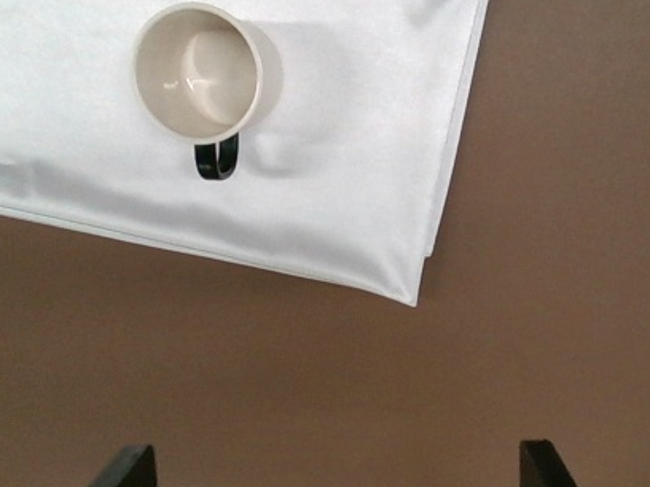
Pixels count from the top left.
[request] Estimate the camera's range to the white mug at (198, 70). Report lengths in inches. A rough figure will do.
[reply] about 20 inches
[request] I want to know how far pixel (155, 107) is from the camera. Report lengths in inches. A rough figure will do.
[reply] about 18 inches
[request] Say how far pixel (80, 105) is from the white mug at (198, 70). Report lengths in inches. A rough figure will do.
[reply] about 4 inches
